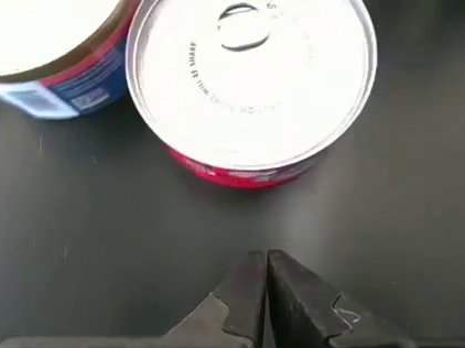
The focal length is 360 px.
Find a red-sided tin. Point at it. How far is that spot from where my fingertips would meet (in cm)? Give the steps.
Where the fingertips would meet: pixel (266, 264), depth ~ 11.0 cm
Red-sided tin: pixel (250, 89), depth ~ 10.6 cm
Ahead = object depth - fingertip depth = 10.6 - 11.0 = -0.4 cm
Right of the fingertips ~ -0.5 cm
Down from the fingertips ~ -5.2 cm
Total distance = sqrt(ahead**2 + right**2 + down**2) = sqrt((-0.4)**2 + (-0.5)**2 + (-5.2)**2) = 5.2 cm
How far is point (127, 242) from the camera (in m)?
0.142
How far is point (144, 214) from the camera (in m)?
0.144
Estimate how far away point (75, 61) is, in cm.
11.4
